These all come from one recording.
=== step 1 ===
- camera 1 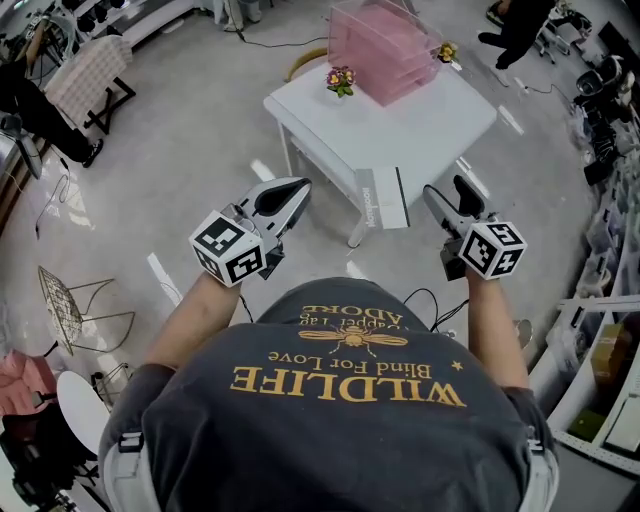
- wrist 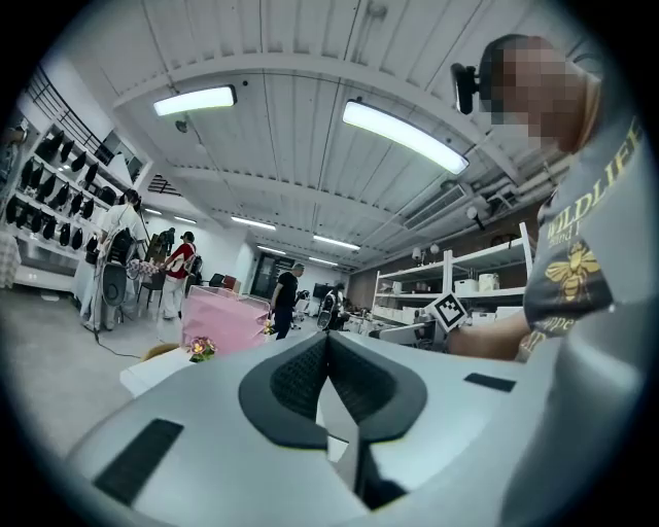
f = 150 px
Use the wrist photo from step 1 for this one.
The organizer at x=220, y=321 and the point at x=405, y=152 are 2.23 m apart.
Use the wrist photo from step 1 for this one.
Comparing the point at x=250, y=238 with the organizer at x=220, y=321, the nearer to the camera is the organizer at x=220, y=321.
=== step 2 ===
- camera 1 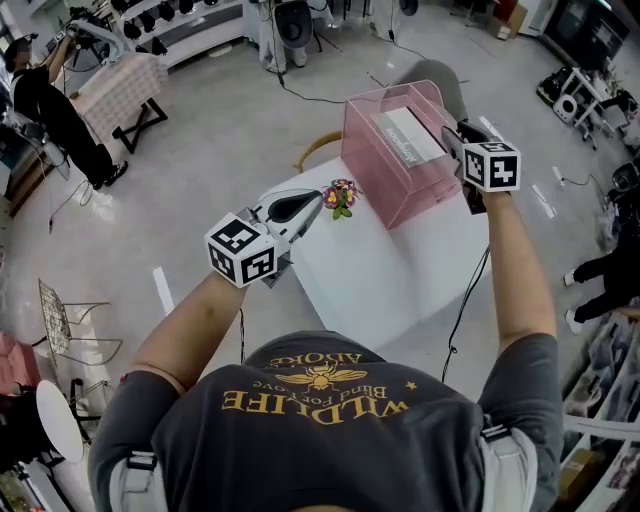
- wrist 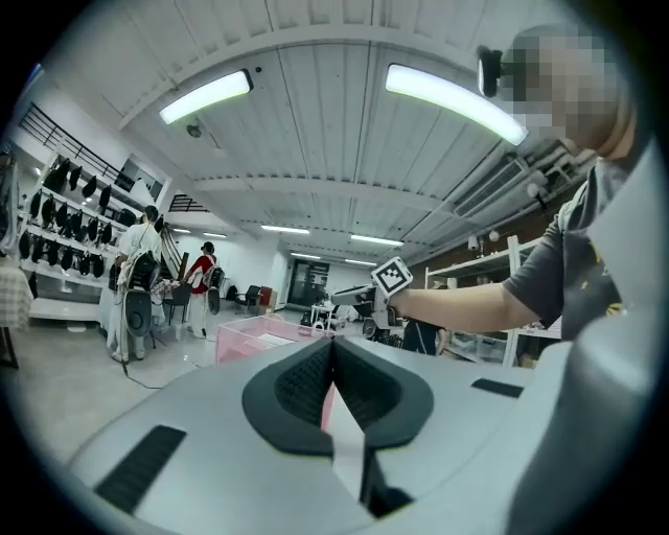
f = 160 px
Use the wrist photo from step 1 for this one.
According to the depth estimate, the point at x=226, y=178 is 2.37 m from the camera.
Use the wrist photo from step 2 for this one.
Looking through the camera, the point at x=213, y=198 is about 3.12 m away.
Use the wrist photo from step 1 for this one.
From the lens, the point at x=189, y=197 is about 3.08 m away.
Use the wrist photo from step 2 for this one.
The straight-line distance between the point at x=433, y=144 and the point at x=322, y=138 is 1.27 m.
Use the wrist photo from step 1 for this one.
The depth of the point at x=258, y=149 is 1.86 m.
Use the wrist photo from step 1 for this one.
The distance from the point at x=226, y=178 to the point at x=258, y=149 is 1.03 m.
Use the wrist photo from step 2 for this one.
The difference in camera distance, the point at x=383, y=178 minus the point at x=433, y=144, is 0.75 m.
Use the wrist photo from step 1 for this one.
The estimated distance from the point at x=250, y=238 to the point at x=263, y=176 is 3.17 m.
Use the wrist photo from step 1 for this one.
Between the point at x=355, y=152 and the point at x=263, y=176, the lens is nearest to the point at x=355, y=152.
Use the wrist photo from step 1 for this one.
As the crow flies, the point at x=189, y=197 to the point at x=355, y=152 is 4.20 m.
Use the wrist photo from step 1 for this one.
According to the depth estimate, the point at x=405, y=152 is 1.50 m from the camera.
